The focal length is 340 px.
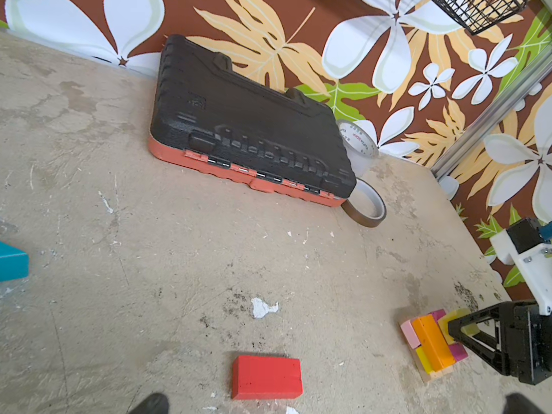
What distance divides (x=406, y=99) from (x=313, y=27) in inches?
10.05

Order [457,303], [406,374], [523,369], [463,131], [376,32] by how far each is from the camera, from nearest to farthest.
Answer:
1. [523,369]
2. [406,374]
3. [457,303]
4. [376,32]
5. [463,131]

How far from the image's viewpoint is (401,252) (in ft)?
1.71

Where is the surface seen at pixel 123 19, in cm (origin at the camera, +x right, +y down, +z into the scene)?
(-18.8, -22.2, 48.4)

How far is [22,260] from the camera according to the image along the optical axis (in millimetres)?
268

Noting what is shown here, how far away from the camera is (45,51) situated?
443mm

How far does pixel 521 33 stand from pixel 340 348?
0.67 metres

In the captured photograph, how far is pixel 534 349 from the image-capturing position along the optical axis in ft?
0.87

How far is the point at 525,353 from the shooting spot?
26.6cm

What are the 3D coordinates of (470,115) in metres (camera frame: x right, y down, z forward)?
(0.465, -0.205, 0.743)

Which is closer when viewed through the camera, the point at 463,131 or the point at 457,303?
the point at 457,303

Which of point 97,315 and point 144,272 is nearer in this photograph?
point 97,315

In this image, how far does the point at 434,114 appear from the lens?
0.72m

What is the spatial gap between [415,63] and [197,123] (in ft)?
1.46

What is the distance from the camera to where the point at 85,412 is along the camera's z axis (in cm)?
24.3

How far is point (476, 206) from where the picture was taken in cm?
76.1

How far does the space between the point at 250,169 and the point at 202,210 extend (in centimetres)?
7.4

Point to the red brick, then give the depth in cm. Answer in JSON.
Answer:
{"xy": [267, 376], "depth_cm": 28.9}

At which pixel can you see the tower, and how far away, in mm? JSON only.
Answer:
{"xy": [415, 338], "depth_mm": 375}
